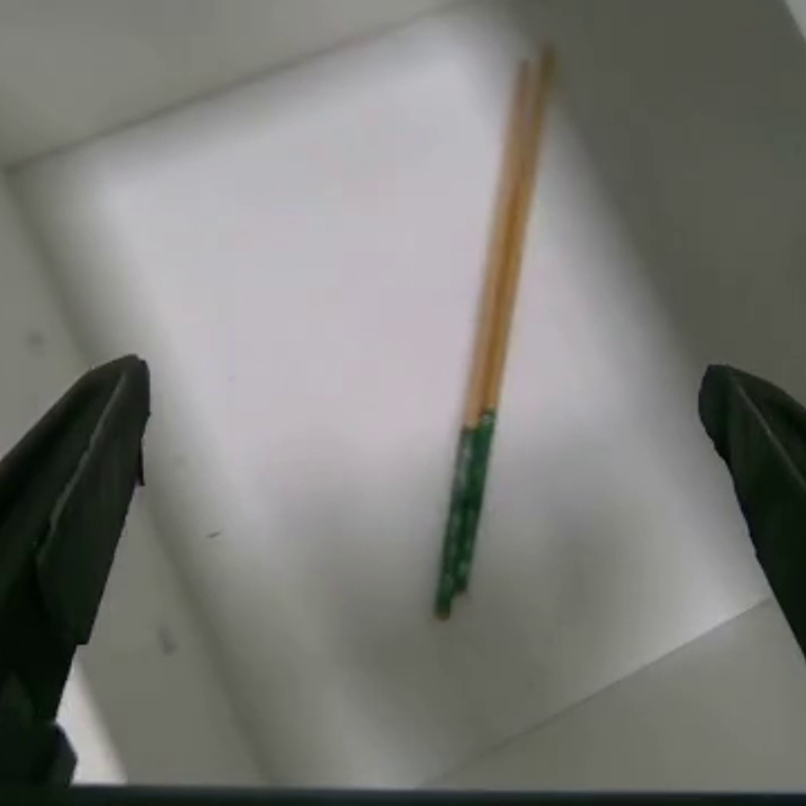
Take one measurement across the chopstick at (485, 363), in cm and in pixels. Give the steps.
Physical span: about 23.6 cm
Edges: (444, 617), (535, 65)
Span in the image = sqrt((535 - 444)^2 + (617 - 65)^2) = 559 px
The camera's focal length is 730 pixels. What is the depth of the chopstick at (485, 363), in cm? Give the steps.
Distance from the camera = focal length * physical span / span in the image = 730 * 23.6 / 559 = 30.8 cm
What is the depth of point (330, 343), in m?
0.28
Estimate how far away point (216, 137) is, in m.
0.29
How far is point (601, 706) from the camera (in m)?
0.28
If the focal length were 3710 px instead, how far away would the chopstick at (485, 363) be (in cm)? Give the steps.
Distance from the camera = focal length * physical span / span in the image = 3710 * 23.6 / 559 = 156.6 cm
